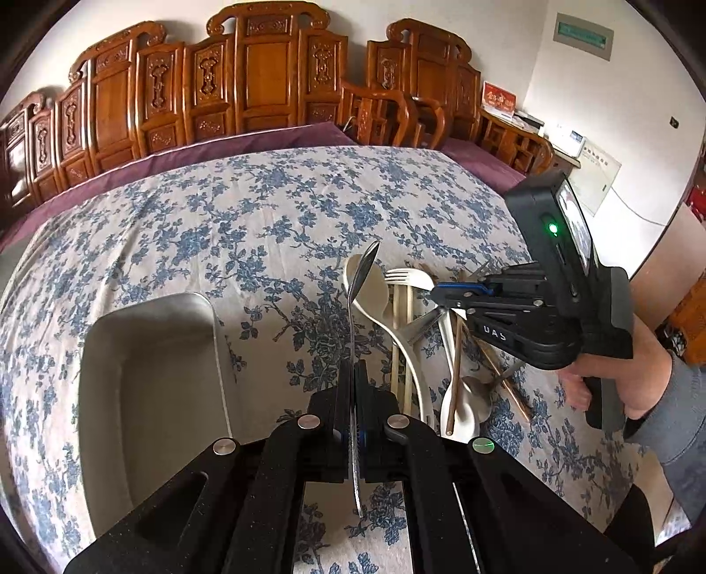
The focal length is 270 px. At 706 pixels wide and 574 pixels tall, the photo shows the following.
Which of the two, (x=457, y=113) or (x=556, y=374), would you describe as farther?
(x=457, y=113)

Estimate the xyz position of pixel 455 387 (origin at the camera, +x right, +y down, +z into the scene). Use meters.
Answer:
(0.079, 0.068, 0.192)

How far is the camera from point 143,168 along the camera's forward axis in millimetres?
677

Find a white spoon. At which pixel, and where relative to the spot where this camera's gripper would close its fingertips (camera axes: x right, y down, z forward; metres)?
[459, 410], offset (0.081, 0.048, 0.051)

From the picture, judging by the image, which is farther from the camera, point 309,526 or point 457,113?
point 457,113

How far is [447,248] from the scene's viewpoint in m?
0.34

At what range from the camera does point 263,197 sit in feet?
1.20

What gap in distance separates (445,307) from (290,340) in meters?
0.15

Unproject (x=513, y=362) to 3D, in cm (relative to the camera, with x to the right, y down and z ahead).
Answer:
(16.4, 6.3, 23.7)

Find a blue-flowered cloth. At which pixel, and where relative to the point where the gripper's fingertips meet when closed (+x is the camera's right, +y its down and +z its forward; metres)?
[264,207], offset (-0.123, -0.165, 0.219)

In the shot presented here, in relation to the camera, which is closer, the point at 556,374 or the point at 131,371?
the point at 131,371

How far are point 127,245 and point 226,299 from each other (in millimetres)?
203

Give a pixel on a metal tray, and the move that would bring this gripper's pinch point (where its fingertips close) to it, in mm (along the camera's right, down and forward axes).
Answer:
(149, 375), offset (-173, 30, 47)

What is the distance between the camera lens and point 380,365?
0.728ft

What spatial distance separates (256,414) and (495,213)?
0.49 meters

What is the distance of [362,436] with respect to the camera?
0.248ft

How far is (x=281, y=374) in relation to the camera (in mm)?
205

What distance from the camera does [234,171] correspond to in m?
0.42

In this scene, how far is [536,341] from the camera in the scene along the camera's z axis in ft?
0.42

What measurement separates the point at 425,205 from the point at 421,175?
128 millimetres

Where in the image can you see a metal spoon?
(478,389)
